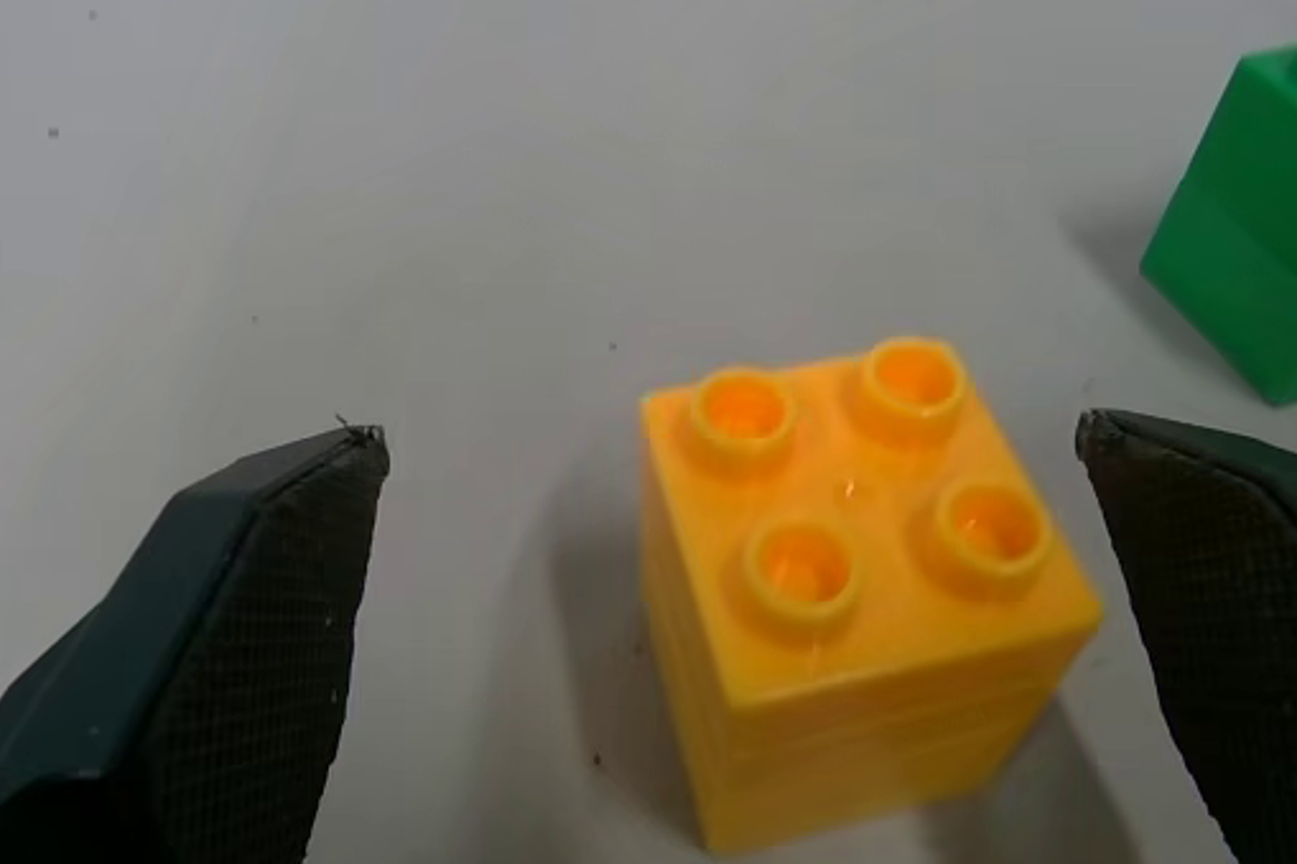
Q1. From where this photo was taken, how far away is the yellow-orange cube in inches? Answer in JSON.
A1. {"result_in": 3.5}

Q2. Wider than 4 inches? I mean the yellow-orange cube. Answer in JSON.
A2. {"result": false}

